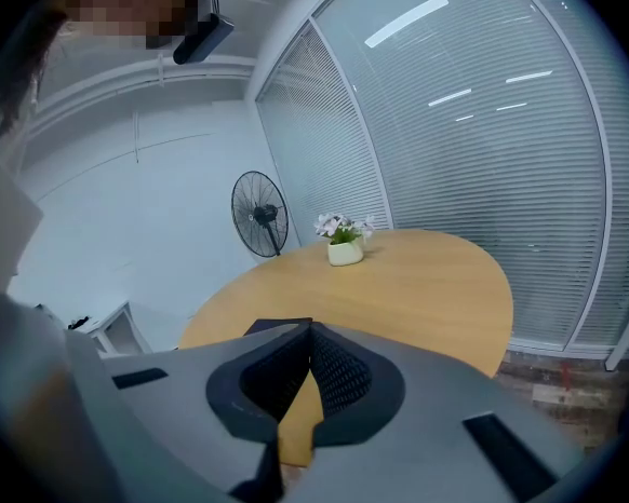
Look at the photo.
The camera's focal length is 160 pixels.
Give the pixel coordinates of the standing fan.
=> (261, 214)
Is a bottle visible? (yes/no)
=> No
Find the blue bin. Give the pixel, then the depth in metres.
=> Blue bin not found
